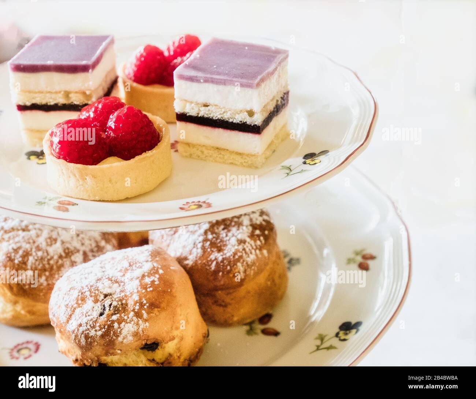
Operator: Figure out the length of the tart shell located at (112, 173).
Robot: 4.5cm
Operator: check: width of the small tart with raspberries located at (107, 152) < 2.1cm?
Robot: Nope
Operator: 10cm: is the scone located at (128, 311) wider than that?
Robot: Nope
